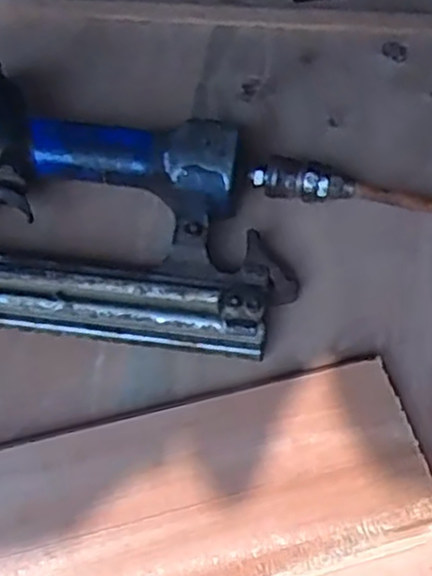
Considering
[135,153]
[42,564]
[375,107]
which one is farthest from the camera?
[375,107]

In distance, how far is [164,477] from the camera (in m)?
0.33

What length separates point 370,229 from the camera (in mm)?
430

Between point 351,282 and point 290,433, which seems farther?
point 351,282

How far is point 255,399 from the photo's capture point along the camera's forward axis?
0.34 meters

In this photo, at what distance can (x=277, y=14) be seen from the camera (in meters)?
0.55

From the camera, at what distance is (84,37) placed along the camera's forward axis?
56.0cm

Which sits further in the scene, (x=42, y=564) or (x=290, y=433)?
(x=290, y=433)

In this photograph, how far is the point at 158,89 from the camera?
1.688 ft

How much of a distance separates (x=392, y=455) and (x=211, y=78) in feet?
0.99

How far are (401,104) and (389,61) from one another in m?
0.04

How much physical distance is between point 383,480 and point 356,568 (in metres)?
0.04

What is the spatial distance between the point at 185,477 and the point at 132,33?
1.174ft

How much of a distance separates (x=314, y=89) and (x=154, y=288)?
211 mm

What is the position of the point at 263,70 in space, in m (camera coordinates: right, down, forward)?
(0.033, -0.152, 0.521)

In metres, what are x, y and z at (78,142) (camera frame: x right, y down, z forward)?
(-0.077, -0.082, 0.424)

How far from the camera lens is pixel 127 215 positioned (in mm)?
443

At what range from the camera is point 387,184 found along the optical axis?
44.2cm

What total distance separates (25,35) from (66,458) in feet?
1.16

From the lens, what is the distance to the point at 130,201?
1.462 ft

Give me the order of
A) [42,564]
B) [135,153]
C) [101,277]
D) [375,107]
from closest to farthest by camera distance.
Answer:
[42,564]
[101,277]
[135,153]
[375,107]

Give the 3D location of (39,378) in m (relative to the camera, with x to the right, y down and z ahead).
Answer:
(-0.089, 0.046, 0.381)

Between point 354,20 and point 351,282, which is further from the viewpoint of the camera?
point 354,20
